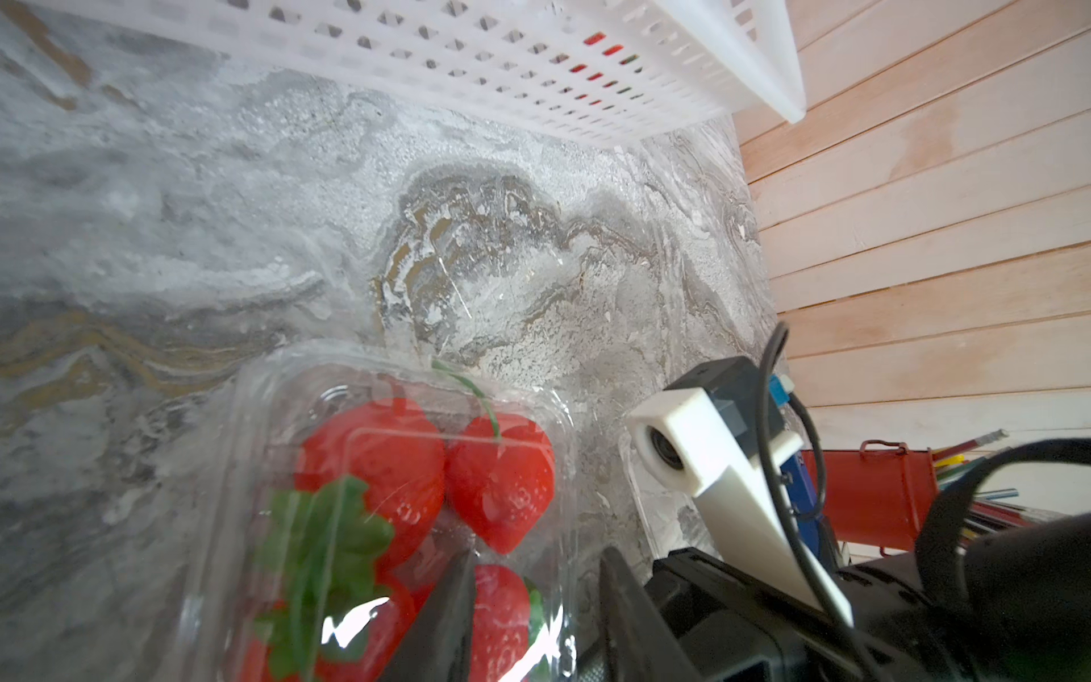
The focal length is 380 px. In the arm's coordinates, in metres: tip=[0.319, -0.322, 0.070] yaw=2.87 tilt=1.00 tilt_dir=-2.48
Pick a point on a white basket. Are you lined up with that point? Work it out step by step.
White basket: at (600, 72)
Going straight down, the gripper lands at: (428, 536)
Error right in the image ≈ 0.019 m
Error up in the image ≈ 0.151 m
Image right, in the arm's axes = (cos(yaw), sin(yaw)) = (cos(2.87), sin(2.87)) = (-0.963, 0.268)
Image up, in the arm's axes = (-sin(yaw), cos(yaw)) = (-0.268, -0.963)
Move = error right × image right + error up × image up = 0.019 × (-0.963, 0.268) + 0.151 × (-0.268, -0.963) = (-0.059, -0.140) m
Target = tip + move = (0.319, -0.322) + (-0.059, -0.140) = (0.260, -0.462) m
Distance to move = √((-0.059)² + (-0.140)²) = 0.152 m
Lined up (within 0.02 m)? 0.152 ≥ 0.02, so no
